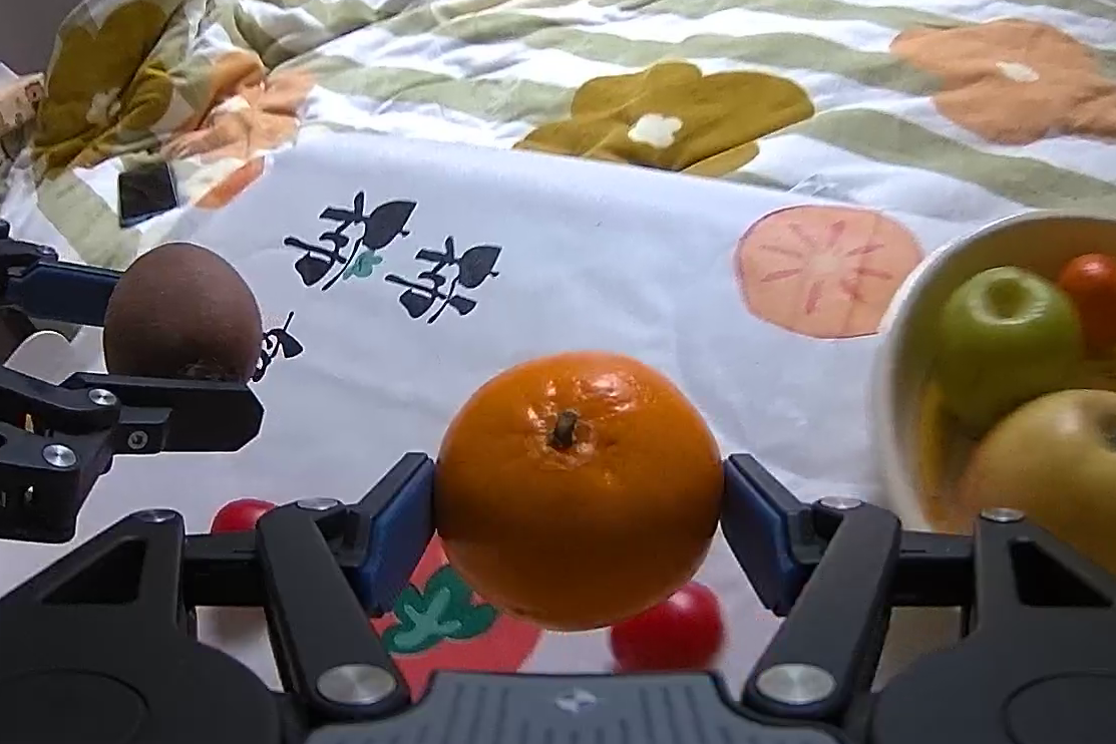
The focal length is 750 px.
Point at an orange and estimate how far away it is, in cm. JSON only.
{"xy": [576, 477], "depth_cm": 11.8}
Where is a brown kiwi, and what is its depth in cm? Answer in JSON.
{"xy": [180, 314], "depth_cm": 17.1}
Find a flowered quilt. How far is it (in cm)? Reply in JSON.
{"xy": [915, 65], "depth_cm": 71.5}
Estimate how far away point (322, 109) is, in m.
0.90
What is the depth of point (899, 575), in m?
0.08
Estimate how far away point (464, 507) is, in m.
0.12
